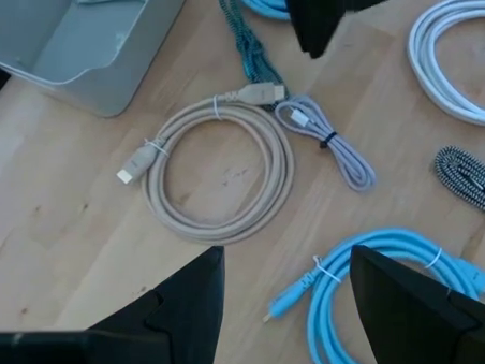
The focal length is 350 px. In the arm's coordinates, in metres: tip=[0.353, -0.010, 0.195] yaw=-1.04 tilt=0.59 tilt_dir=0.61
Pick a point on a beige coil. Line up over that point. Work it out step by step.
Beige coil: pixel (224, 177)
Going straight down, the gripper lands at: (279, 274)
Error right in the image ≈ -0.050 m
Error up in the image ≈ 0.090 m
Image right, in the arm's axes = (cos(yaw), sin(yaw)) = (cos(-1.04), sin(-1.04)) = (0.506, -0.862)
Image up, in the arm's axes = (-sin(yaw), cos(yaw)) = (0.862, 0.506)
Move = error right × image right + error up × image up = -0.050 × (0.506, -0.862) + 0.090 × (0.862, 0.506) = (0.052, 0.089) m
Target = tip + move = (0.353, -0.010) + (0.052, 0.089) = (0.405, 0.079) m
Length of the move = √(0.052² + 0.089²) = 0.103 m
Already lined up (within 0.02 m)? 0.103 ≥ 0.02, so no
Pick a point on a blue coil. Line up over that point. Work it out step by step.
Blue coil: pixel (324, 320)
Going straight down, the gripper lands at: (279, 274)
Error right in the image ≈ 0.035 m
Error up in the image ≈ -0.037 m
Image right, in the arm's axes = (cos(yaw), sin(yaw)) = (cos(-1.04), sin(-1.04)) = (0.506, -0.862)
Image up, in the arm's axes = (-sin(yaw), cos(yaw)) = (0.862, 0.506)
Move = error right × image right + error up × image up = 0.035 × (0.506, -0.862) + (-0.037) × (0.862, 0.506) = (-0.014, -0.049) m
Target = tip + move = (0.353, -0.010) + (-0.014, -0.049) = (0.339, -0.059) m
Length of the move = √((-0.014)² + (-0.049)²) = 0.051 m
Already lined up (within 0.02 m)? 0.051 ≥ 0.02, so no
